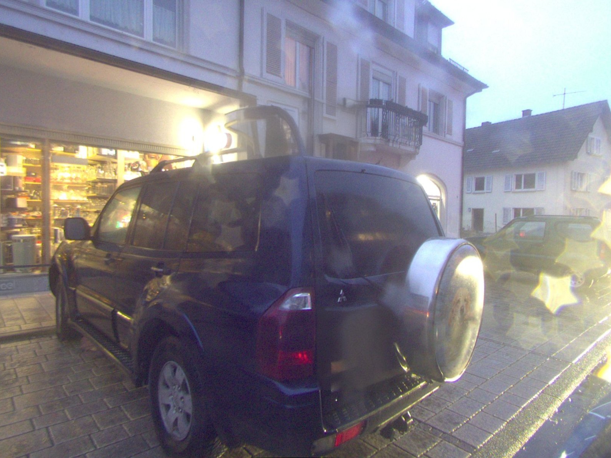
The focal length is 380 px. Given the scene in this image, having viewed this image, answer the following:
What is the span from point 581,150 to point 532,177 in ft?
18.1

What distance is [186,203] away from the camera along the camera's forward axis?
2436mm

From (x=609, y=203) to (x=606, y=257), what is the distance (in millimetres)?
26638

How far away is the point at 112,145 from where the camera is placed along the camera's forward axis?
22.7 ft

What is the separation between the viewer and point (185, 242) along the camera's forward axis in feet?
7.64

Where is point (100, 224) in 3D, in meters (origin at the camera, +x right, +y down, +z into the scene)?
(-2.02, -0.04, 3.69)

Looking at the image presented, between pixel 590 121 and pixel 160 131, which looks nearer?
pixel 160 131

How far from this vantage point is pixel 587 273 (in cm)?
871

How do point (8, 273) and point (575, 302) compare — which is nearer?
point (8, 273)

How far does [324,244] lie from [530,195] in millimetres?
30189

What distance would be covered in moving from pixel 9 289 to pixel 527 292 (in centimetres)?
968

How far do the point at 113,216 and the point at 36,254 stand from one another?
12.2 ft

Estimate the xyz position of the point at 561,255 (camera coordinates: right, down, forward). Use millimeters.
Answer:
(5953, 588, 8982)

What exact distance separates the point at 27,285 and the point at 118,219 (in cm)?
368

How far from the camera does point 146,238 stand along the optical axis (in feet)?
12.8

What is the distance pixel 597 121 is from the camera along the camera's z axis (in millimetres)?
28055

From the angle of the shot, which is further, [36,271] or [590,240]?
[590,240]

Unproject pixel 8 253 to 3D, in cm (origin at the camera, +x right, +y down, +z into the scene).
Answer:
(-477, 38, 596)

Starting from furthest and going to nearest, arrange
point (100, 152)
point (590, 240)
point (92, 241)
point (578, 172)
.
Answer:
1. point (578, 172)
2. point (590, 240)
3. point (100, 152)
4. point (92, 241)

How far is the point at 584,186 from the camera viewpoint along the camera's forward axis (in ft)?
92.0

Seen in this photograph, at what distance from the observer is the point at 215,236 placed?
7.34 ft

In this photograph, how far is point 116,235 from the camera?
147 inches

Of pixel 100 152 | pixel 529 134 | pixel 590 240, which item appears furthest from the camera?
pixel 529 134
